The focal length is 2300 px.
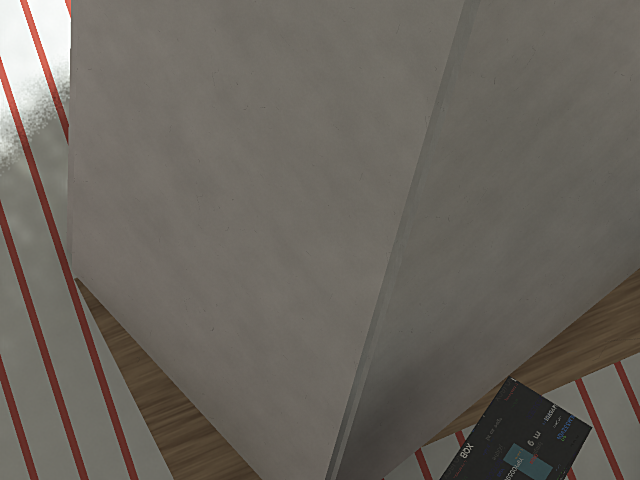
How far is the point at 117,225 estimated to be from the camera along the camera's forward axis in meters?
1.435

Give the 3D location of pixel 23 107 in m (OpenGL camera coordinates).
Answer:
(-0.208, 0.093, -1.616)

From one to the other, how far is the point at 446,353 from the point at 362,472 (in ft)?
0.401

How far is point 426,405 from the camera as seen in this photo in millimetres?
1446

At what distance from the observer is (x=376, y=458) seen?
4.778 ft

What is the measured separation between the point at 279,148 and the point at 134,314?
1.196 ft

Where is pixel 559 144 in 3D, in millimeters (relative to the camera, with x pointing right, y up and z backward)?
(125, 50, -1206)

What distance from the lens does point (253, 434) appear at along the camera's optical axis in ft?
4.813

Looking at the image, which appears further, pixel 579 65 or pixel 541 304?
pixel 541 304

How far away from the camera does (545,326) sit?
1.527 metres

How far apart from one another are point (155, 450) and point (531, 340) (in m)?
0.259

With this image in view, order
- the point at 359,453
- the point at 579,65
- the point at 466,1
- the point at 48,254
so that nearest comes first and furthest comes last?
1. the point at 466,1
2. the point at 579,65
3. the point at 359,453
4. the point at 48,254

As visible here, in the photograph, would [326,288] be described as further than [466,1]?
Yes

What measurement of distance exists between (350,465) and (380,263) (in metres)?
0.287

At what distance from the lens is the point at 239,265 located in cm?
131.3

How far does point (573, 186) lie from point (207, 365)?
11.41 inches

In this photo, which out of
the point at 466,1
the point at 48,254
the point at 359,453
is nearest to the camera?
the point at 466,1

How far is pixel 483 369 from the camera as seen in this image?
4.881 ft

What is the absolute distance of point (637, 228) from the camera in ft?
4.937

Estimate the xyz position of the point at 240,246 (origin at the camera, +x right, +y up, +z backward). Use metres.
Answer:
(-0.045, -0.004, -1.295)

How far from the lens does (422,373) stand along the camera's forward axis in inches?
54.02

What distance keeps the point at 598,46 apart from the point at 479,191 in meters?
0.098
